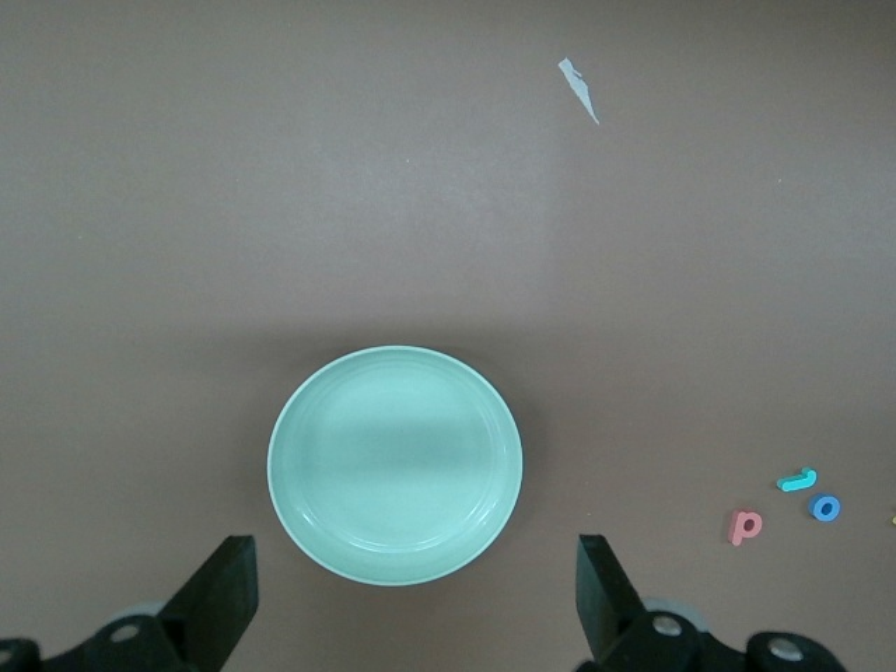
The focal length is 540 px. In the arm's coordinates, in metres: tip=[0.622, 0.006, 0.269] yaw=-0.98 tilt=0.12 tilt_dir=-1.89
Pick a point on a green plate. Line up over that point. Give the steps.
Green plate: pixel (395, 466)
Going straight down, the gripper lands at: (413, 361)
Error right in the image ~ -0.018 m
Error up in the image ~ -0.089 m
Image right, in the arm's axes = (cos(yaw), sin(yaw)) = (cos(-0.98), sin(-0.98)) = (0.557, -0.830)
Image up, in the arm's axes = (-sin(yaw), cos(yaw)) = (0.830, 0.557)
Move = error right * image right + error up * image up = -0.018 * (0.557, -0.830) + (-0.089) * (0.830, 0.557) = (-0.084, -0.035) m
Goal = tip + move = (0.622, 0.006) + (-0.084, -0.035) = (0.538, -0.029) m
Distance to move = sqrt((-0.084)**2 + (-0.035)**2) = 0.091 m
Lined up to begin with (within 0.02 m)? 0.091 >= 0.02, so no
